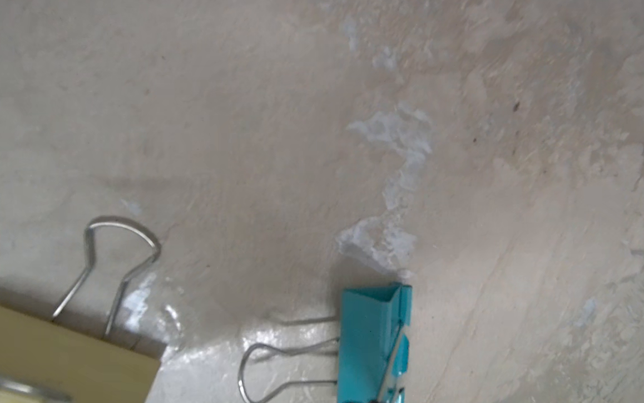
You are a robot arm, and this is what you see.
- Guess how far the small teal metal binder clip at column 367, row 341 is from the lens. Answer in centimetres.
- 13.0 cm.
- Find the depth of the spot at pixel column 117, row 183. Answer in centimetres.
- 11.8 cm.
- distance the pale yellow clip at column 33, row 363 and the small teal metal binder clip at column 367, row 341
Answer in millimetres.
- 95 mm.
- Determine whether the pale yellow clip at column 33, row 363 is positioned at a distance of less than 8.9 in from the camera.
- Yes.
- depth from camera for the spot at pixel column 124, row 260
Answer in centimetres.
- 12.2 cm.
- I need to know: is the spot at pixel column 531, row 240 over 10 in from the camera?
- No.
